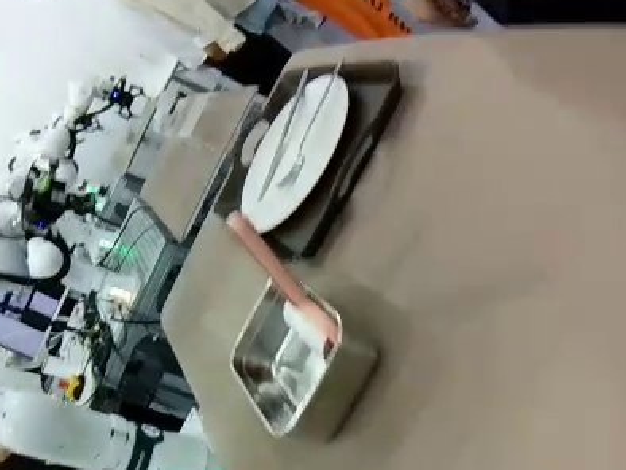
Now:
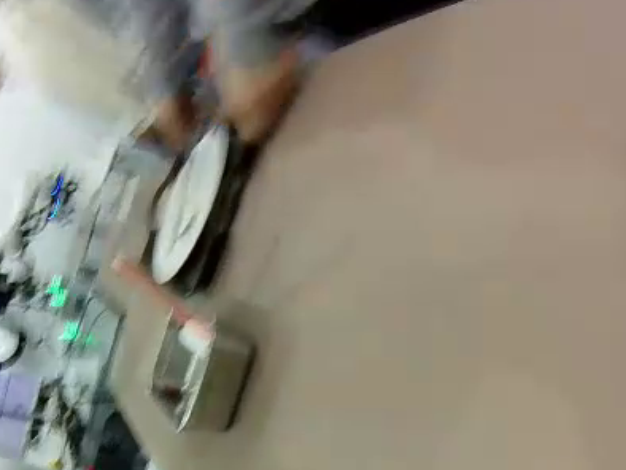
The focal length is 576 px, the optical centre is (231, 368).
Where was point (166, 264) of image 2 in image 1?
[259, 210]
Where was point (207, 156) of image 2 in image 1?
[325, 99]
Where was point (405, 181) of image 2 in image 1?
[623, 221]
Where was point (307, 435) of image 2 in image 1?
out of view
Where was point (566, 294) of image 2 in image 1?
out of view
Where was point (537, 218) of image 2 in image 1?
out of view
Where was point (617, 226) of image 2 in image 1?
out of view
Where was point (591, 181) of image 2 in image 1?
out of view
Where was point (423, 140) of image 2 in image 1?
out of view
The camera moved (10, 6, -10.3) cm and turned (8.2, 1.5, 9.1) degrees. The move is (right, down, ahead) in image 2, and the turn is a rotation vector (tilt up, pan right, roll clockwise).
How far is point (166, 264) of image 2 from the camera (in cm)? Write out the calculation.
Match in image 1: (259, 210)
Lens distortion: small
Corrected for the turn = (259, 210) rotated by (-8.2, -1.5, -9.1) degrees = (225, 294)
Parallax in x = 225 - 166 = 59 px
Pixels from centre = 225 - 231 = -6 px
Depth = (focal length * move right - pixels from centre * move ahead) / parallax = (576 * 10 - (-6) * (-10.3)) / 59 = (5760 - 61.8) / 59 = 5698.2 / 59 = 96.6 cm
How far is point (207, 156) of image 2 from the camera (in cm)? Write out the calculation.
Match in image 1: (325, 99)
Lens distortion: too large to triangulate
Depth ~ 90.1 cm
